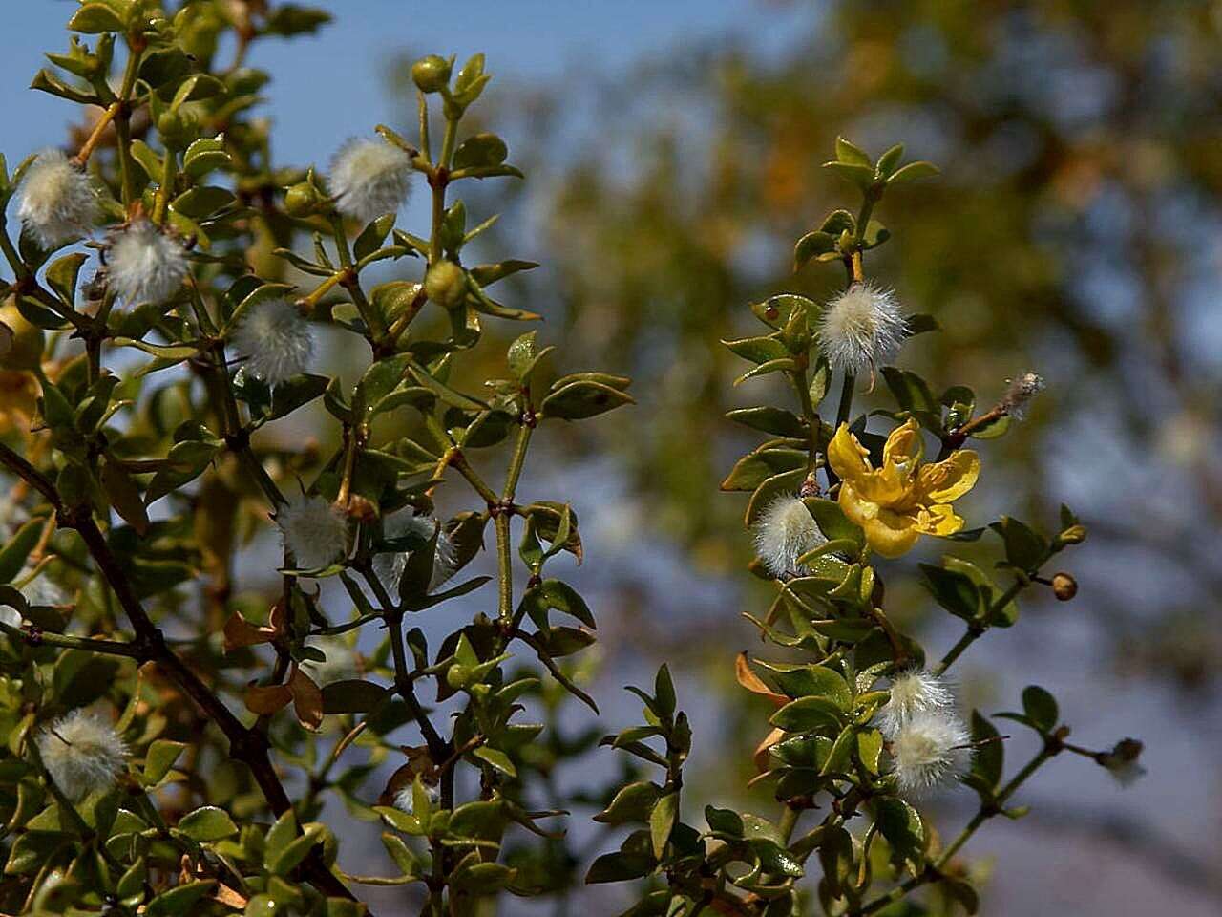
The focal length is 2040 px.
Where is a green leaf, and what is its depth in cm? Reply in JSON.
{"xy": [811, 681], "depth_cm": 26.1}
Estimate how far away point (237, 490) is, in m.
0.352
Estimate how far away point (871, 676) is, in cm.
26.6
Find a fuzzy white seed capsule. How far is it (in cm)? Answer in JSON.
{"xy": [56, 201], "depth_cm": 25.4}
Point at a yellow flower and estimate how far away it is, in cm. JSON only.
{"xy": [899, 488], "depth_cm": 26.4}
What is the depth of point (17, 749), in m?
0.261
